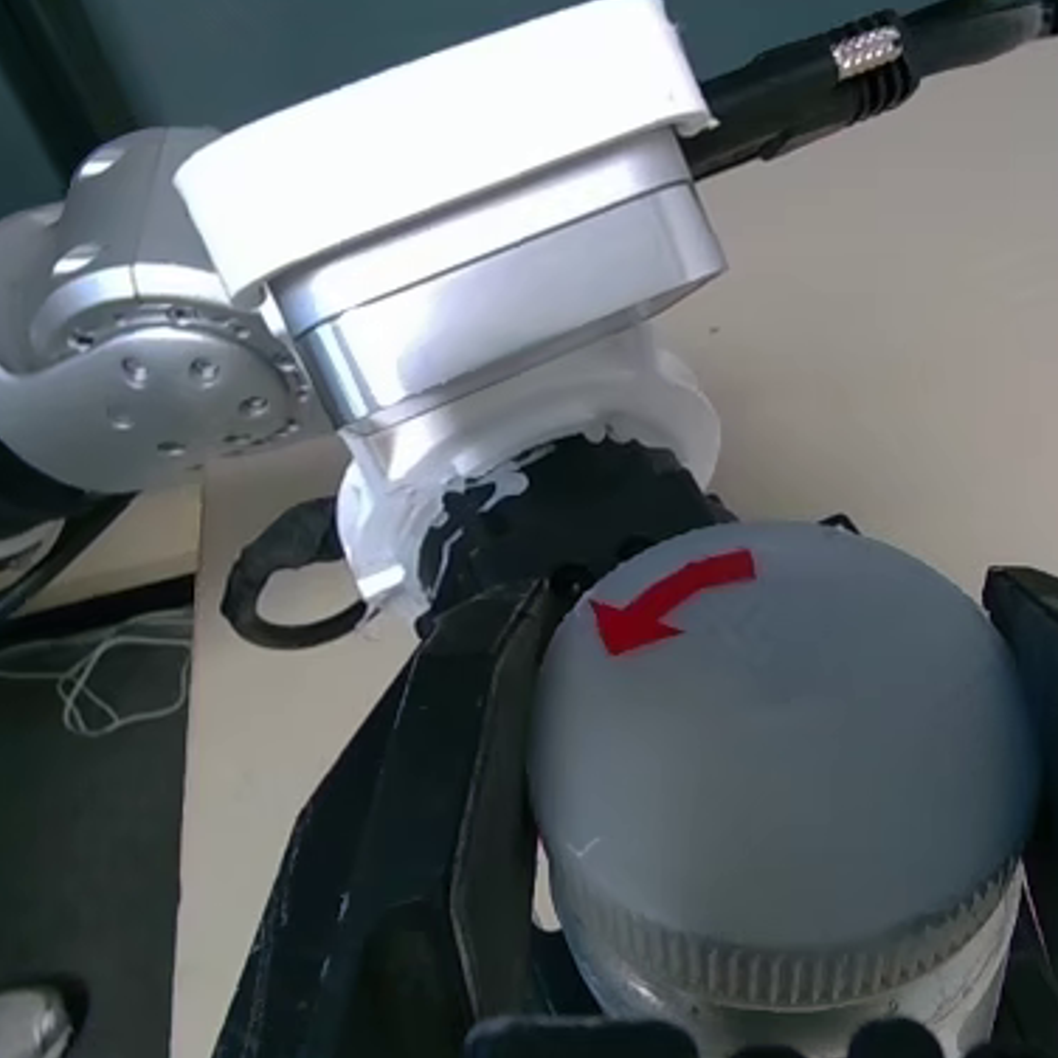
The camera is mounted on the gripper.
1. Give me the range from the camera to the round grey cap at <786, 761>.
About 10.1 centimetres.
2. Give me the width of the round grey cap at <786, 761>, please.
About 4.7 centimetres.
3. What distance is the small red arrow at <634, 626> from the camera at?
About 11.9 centimetres.
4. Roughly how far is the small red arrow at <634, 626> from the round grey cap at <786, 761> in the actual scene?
About 2.6 centimetres.
